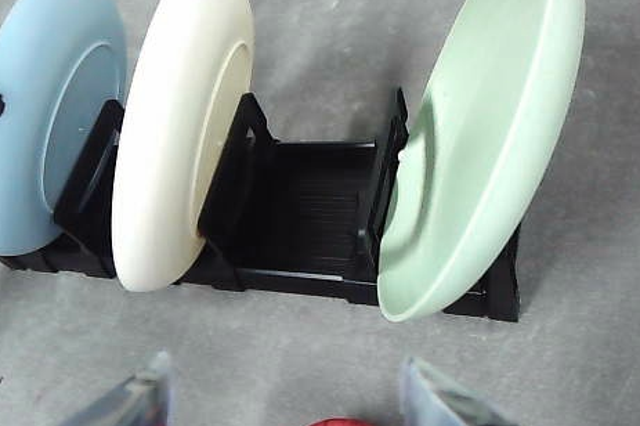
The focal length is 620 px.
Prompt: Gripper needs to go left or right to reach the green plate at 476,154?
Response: right

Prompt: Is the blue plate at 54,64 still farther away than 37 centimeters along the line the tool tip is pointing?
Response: No.

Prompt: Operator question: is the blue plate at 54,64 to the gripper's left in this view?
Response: Yes.

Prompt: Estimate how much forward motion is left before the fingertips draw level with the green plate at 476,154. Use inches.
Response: 8.7

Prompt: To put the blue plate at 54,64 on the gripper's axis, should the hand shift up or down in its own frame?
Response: up

